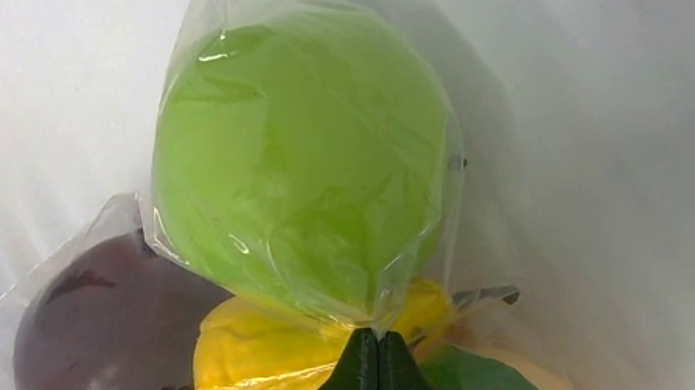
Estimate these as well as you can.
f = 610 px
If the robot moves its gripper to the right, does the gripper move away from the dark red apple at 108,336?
yes
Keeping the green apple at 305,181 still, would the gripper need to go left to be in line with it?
yes
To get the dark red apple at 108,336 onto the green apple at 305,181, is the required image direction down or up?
up
